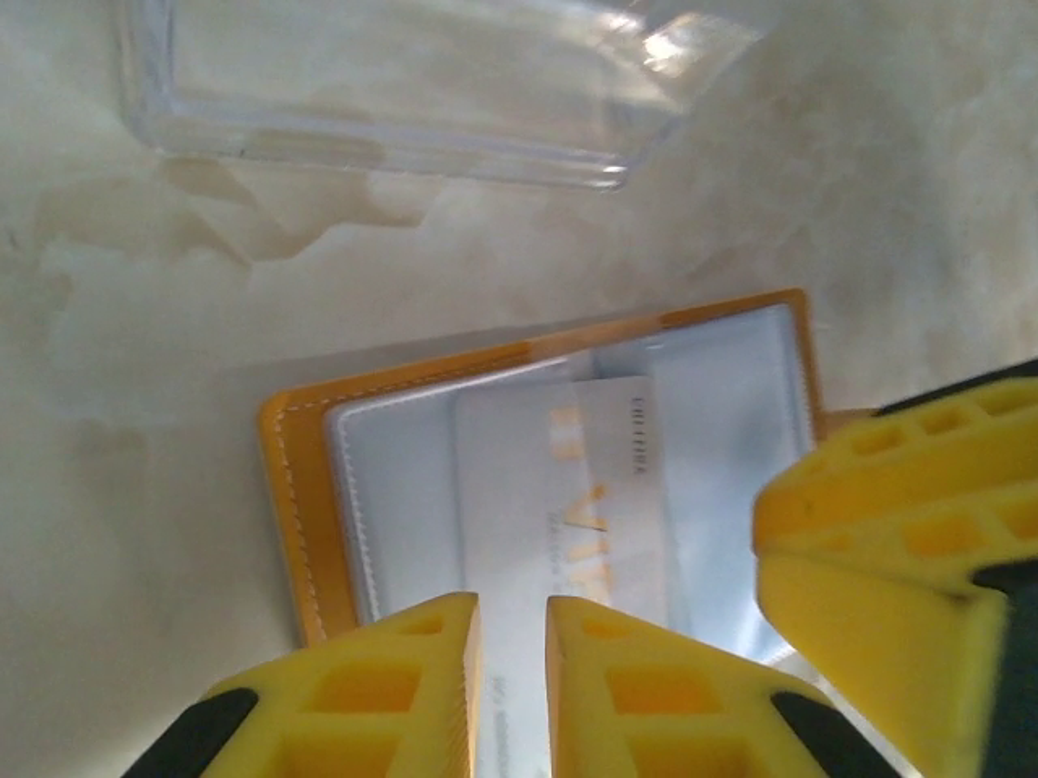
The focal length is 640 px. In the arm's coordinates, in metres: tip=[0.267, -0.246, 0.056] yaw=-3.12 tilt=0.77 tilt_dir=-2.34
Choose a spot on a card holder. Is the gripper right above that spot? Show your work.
Card holder: pixel (300, 487)
Going straight down, the gripper lands at: (413, 581)
Error right in the image ~ -0.021 m
Error up in the image ~ 0.018 m
Image right, in the arm's axes = (cos(yaw), sin(yaw)) = (cos(-3.12), sin(-3.12)) = (-1.000, -0.022)
Image up, in the arm's axes = (-sin(yaw), cos(yaw)) = (0.022, -1.000)
Move = error right * image right + error up * image up = -0.021 * (-1.000, -0.022) + 0.018 * (0.022, -1.000) = (0.021, -0.018) m
Goal = tip + move = (0.267, -0.246) + (0.021, -0.018) = (0.288, -0.264) m
Distance to move = sqrt(0.021**2 + (-0.018)**2) = 0.028 m
Lined up (within 0.02 m)? 0.028 >= 0.02, so no
